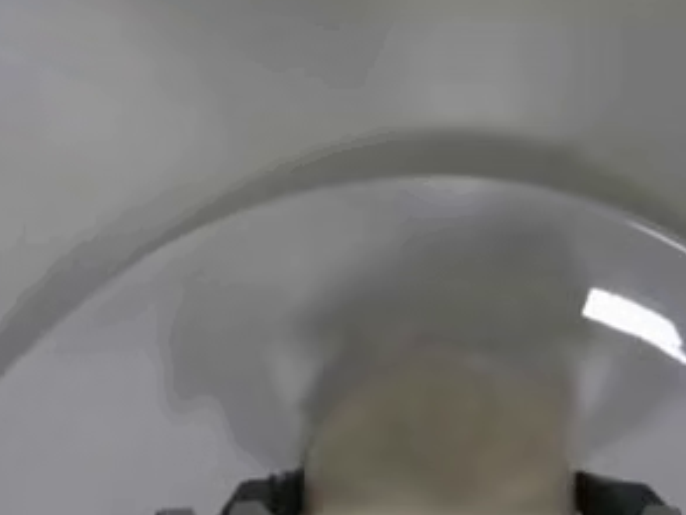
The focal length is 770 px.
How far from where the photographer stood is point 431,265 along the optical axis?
0.784ft

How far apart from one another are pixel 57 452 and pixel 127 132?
0.329 ft

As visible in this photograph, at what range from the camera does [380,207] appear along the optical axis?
0.783 feet

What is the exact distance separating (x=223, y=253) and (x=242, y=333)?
0.96 inches

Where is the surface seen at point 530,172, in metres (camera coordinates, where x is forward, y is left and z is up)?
(0.254, -0.063, 0.028)

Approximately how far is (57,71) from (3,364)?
93 millimetres

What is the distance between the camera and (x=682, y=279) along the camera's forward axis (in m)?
0.24

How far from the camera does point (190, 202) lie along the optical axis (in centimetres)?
24.8

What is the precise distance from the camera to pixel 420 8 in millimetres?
261

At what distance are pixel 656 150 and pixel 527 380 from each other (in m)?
0.09

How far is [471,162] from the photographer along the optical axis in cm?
25.4

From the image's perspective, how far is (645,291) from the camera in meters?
0.24

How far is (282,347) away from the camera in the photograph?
234mm

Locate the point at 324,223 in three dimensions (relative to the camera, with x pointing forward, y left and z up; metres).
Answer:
(0.236, 0.005, 0.010)
